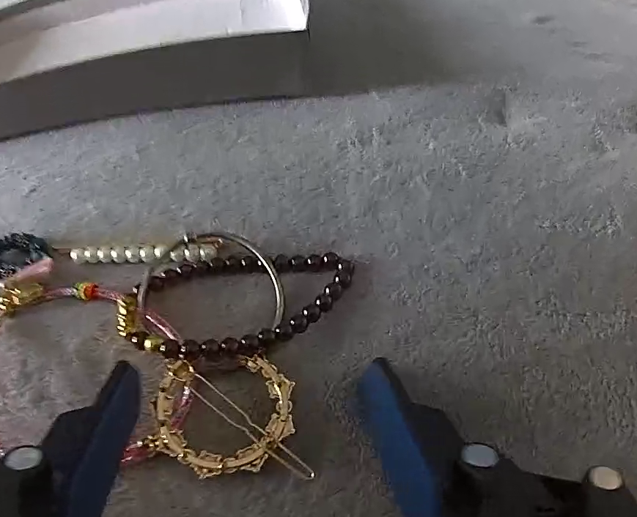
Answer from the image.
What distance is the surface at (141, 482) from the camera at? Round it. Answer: ~10 cm
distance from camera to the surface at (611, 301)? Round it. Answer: ~14 cm
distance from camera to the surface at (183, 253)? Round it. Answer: ~16 cm
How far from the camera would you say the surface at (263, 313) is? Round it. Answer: ~14 cm
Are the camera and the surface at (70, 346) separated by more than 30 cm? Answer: no
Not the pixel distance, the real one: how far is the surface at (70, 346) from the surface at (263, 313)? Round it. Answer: ~7 cm
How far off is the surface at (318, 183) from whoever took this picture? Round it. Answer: ~18 cm
